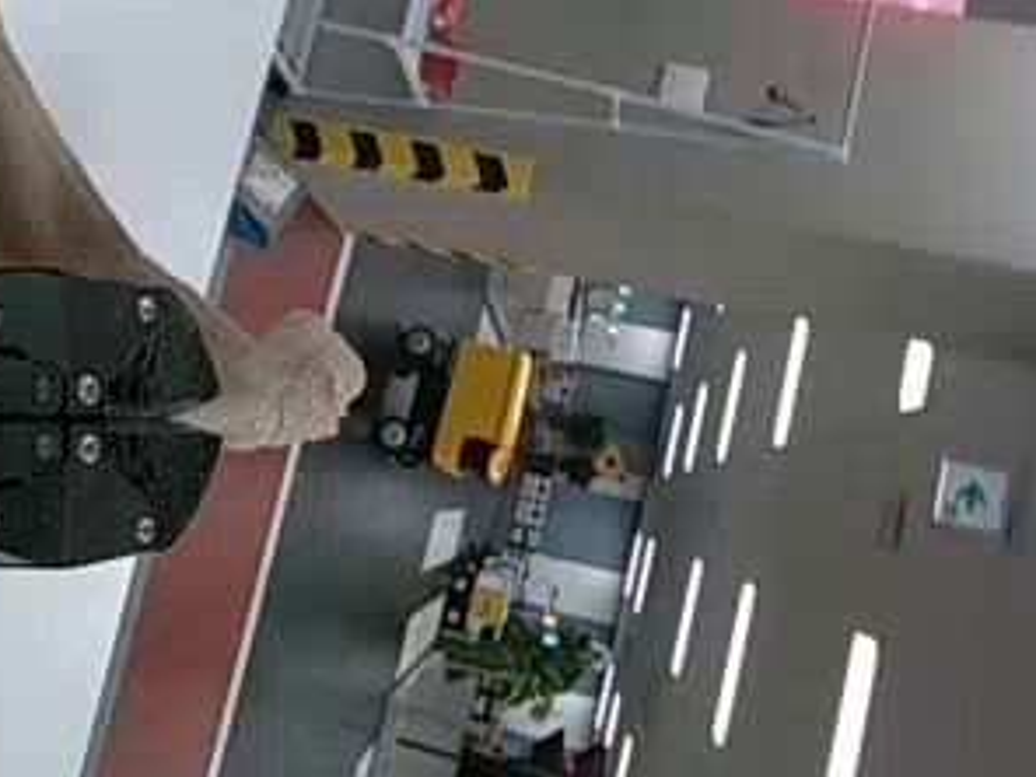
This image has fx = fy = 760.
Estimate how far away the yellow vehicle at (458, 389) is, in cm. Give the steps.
True size ≈ 71.1 cm
Opposite edges: (441, 467), (470, 341)
Apparent size = √((470 − 441)² + (467 − 341)²) = 129 px
Depth = focal length × true size / apparent size = 760 × 71.1 / 129 = 418.9 cm
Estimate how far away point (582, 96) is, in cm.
217.8
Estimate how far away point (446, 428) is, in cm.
414.9
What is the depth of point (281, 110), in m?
2.246
